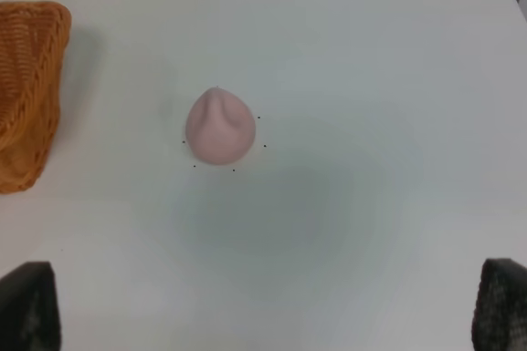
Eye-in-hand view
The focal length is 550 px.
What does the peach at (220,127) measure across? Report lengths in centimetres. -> 6.6 centimetres wide.
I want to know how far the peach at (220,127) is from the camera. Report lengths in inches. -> Estimated at 19.0 inches.
